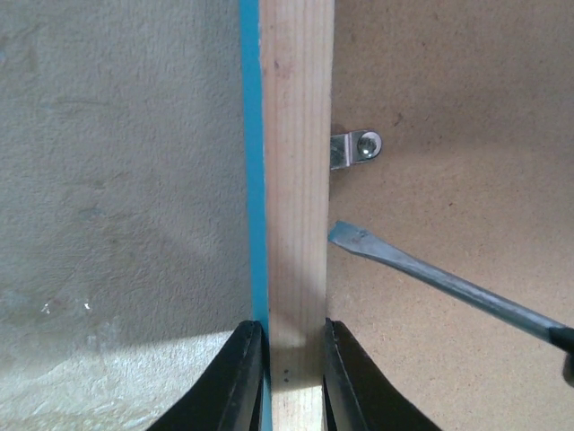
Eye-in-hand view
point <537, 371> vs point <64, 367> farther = point <537, 371>
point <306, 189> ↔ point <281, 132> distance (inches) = 0.5
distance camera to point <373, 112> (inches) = 3.3
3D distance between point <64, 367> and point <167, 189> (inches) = 2.2
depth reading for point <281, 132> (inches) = 2.7
